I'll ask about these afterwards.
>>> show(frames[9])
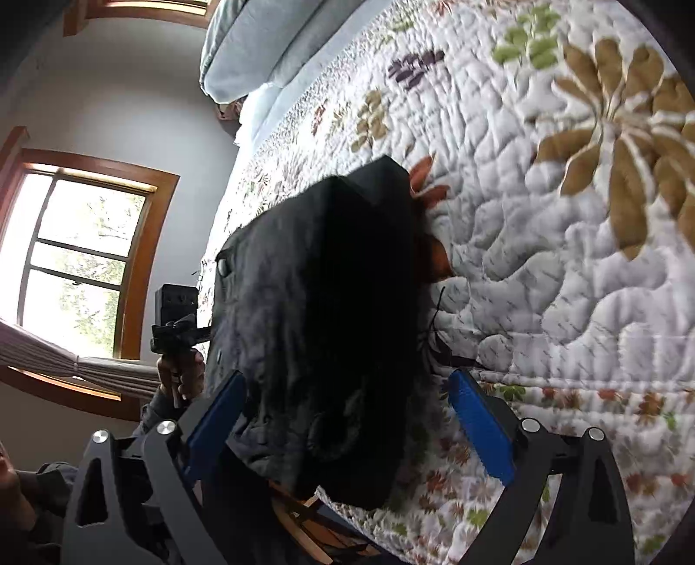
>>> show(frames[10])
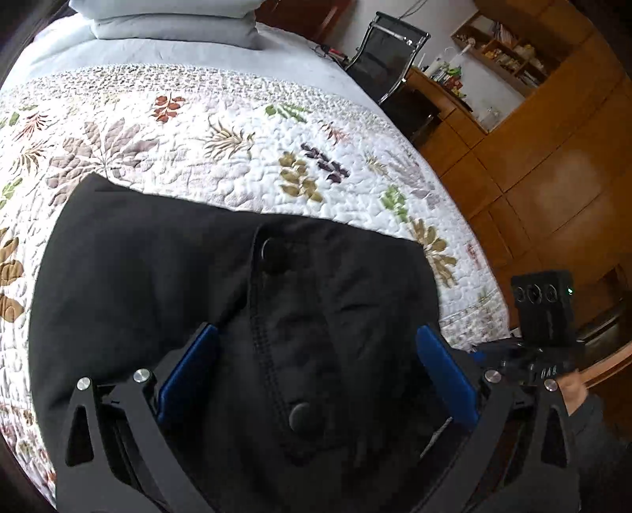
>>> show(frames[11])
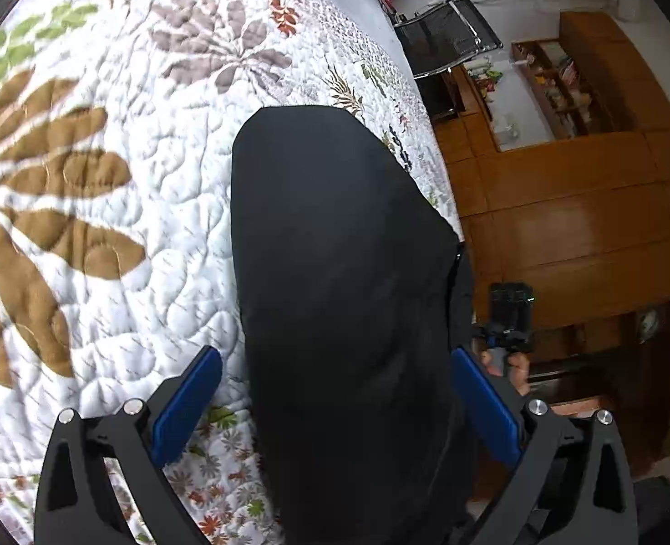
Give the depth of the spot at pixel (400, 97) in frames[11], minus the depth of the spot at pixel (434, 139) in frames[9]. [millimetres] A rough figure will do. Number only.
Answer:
380
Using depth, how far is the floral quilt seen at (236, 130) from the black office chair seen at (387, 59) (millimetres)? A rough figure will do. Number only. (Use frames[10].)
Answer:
1207
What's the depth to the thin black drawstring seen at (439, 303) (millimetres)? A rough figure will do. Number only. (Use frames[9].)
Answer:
142
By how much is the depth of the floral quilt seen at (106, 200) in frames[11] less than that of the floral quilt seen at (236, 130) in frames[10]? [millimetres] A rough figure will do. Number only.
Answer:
222
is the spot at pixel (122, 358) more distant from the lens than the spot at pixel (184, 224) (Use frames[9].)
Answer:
no
